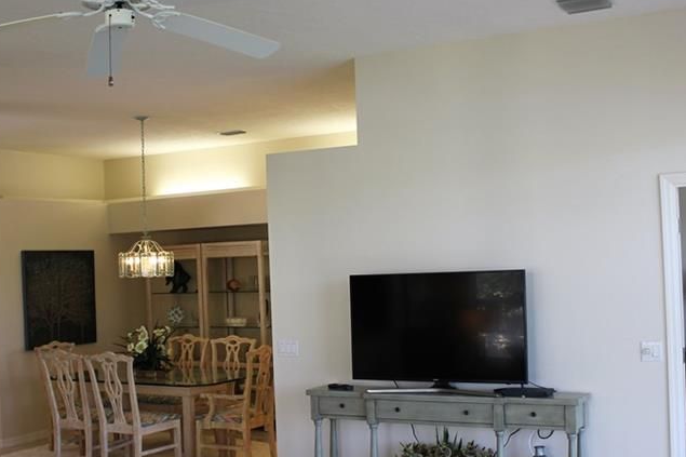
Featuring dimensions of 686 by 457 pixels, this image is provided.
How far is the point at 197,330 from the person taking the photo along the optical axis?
9.78 meters

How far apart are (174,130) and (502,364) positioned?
441 centimetres

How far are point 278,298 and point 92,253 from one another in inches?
161

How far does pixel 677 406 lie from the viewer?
16.5 feet

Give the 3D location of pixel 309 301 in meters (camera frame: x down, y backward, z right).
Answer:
(0.49, -6.09, -0.22)

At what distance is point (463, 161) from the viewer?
5.61 m

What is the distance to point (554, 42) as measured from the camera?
5370 mm

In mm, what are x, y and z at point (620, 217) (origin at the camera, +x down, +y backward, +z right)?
(-59, -5193, 1542)

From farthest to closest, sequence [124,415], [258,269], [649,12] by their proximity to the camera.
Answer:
1. [258,269]
2. [124,415]
3. [649,12]

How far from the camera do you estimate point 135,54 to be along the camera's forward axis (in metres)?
5.54

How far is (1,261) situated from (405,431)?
15.5 ft

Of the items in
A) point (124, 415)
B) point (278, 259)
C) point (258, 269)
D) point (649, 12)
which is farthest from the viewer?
point (258, 269)

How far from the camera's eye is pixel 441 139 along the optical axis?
18.6 ft

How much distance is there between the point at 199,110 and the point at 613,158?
11.9ft

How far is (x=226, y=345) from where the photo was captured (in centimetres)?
871

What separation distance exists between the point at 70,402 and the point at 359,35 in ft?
13.2

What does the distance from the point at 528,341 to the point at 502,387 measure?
0.31m

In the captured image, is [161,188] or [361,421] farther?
[161,188]

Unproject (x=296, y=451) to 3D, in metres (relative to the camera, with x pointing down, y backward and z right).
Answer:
(1.48, -6.11, -0.31)

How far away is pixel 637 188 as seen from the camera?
5148 mm

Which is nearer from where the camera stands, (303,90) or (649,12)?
(649,12)

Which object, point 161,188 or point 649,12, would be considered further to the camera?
point 161,188

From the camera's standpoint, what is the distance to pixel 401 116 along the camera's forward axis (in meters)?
5.80
